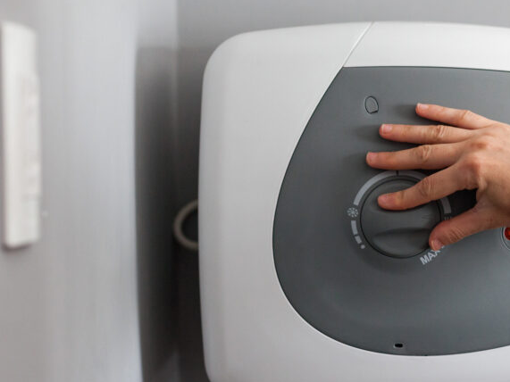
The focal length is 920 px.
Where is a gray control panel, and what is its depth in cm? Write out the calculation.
Pixel: (391, 248)
Edges: (337, 76), (481, 347)
Size in pixels = √((481 - 337)² + (347 - 76)²) = 307 px
Real size ≈ 26.1 cm
Distance = focal length × real size / size in pixels = 920 × 26.1 / 307 = 78.2 cm
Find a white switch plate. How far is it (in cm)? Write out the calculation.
Pixel: (20, 134)
Edges: (18, 25), (21, 245)
Size in pixels = √((21 - 18)² + (245 - 25)²) = 220 px
Real size ≈ 14.3 cm
Distance = focal length × real size / size in pixels = 920 × 14.3 / 220 = 59.8 cm
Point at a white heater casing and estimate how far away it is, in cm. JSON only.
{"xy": [246, 211], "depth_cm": 77.5}
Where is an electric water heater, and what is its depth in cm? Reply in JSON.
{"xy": [366, 261], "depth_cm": 77.3}
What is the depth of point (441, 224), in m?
0.748
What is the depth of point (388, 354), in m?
0.776
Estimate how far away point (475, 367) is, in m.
0.780
